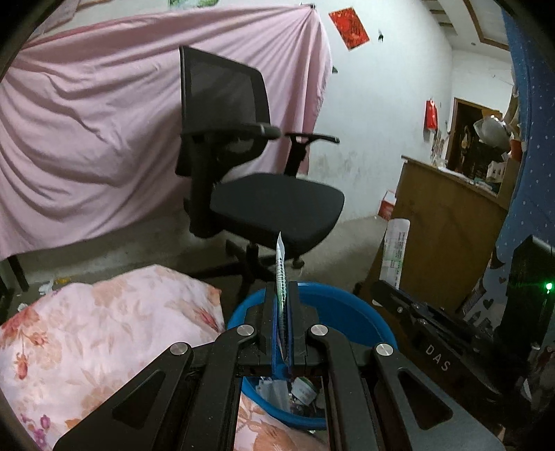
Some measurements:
**Question:** Is the surface at (165, 108) nearer the camera than the surface at (270, 363), or is it the reverse? Tell me briefly.
**Answer:** I'd say the surface at (270, 363).

**Question:** what depth is the surface at (230, 246) at
Tell me briefly.
**Answer:** Maybe 1.089 metres.

**Question:** Going by depth from the camera, is the surface at (290, 91) the nearer one relative to the surface at (280, 170)?
**Answer:** Yes.

**Question:** Could you work out the distance between the surface at (230, 246) and the surface at (280, 170)? Tell me briefly.
**Answer:** Around 0.501 metres.

**Question:** How far does the surface at (426, 100) lie from the point of view of this shot? Tell me briefly.
**Answer:** Roughly 1.717 metres from the viewpoint.

**Question:** What distance is the surface at (434, 123) from the camera at? Tell me briefly.
**Answer:** Roughly 1.800 metres.

